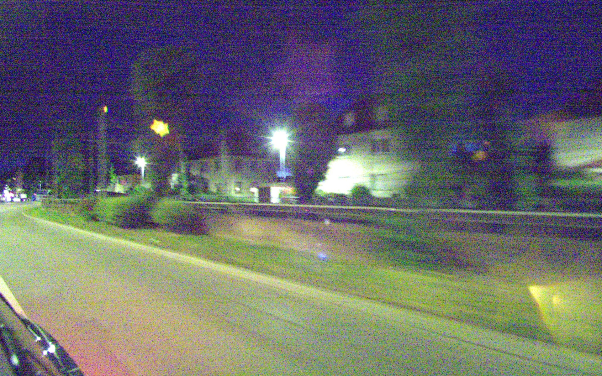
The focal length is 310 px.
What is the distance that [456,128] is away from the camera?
5.26 meters

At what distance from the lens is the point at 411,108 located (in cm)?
527

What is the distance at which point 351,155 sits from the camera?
27.7m

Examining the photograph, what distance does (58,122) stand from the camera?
21.1 metres

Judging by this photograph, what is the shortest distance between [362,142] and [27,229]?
2256 centimetres

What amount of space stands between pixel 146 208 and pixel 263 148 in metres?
33.8

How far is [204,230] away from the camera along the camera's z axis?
961 cm

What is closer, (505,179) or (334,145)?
(334,145)

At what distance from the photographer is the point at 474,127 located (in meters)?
5.31

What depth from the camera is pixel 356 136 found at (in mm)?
27298

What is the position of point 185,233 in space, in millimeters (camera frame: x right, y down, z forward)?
(-3411, 1399, 9599)

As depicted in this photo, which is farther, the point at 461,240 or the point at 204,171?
the point at 204,171

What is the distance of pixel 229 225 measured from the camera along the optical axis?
8.77 m

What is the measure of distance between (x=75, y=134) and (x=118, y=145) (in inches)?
119

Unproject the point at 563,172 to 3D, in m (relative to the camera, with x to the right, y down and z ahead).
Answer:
(13.94, -0.73, 16.32)

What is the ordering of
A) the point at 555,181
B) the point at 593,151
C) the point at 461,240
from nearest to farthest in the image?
the point at 461,240 → the point at 555,181 → the point at 593,151

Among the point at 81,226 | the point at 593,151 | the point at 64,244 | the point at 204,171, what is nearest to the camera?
the point at 64,244

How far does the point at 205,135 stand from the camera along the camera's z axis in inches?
878

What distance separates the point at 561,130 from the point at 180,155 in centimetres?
2101

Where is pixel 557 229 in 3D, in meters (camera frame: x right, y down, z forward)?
(8.86, 1.41, 10.59)

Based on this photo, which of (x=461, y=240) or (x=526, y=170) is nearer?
(x=461, y=240)

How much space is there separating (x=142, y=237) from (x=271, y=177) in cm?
3462

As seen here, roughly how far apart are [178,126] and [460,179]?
399 inches
